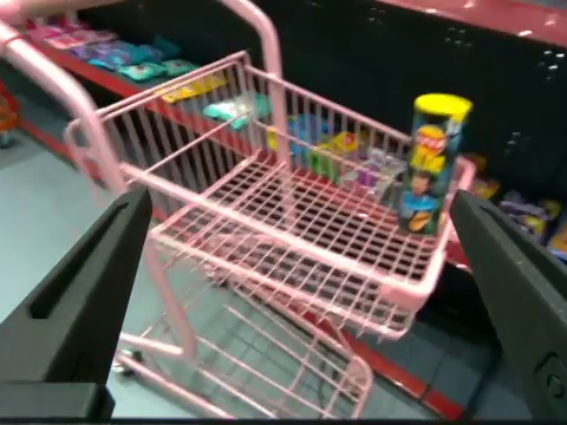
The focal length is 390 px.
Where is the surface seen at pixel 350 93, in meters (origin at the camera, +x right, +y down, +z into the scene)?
(0.186, -0.324, 1.055)

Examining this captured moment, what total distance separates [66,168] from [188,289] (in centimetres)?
91.1

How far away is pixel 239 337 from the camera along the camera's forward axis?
1088 millimetres

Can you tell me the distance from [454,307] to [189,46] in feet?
3.881

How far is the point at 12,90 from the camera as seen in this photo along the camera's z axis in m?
2.006

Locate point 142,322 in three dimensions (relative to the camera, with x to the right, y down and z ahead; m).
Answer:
(-0.406, 0.321, 1.096)

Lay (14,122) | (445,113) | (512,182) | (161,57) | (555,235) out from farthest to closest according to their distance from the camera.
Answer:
(14,122), (161,57), (512,182), (555,235), (445,113)

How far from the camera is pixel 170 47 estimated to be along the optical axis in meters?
1.336

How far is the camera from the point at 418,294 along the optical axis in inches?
14.50

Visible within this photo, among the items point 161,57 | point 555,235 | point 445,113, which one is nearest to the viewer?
point 445,113

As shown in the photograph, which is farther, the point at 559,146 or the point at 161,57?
the point at 161,57

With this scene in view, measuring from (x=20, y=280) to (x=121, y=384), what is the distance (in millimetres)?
569

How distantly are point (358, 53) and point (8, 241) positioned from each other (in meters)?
1.340

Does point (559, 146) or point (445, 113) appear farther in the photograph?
point (559, 146)

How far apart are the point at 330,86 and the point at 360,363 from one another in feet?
2.434

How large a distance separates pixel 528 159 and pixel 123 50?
4.171ft

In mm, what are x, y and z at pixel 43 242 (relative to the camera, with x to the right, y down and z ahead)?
(-866, 109, 1365)

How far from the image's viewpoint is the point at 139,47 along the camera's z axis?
1.329m

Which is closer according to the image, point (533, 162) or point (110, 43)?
point (533, 162)

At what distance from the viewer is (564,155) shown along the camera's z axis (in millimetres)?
833

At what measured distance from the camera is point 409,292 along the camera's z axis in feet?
1.205

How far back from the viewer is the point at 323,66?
105.9cm

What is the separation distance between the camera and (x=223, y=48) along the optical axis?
4.028 feet
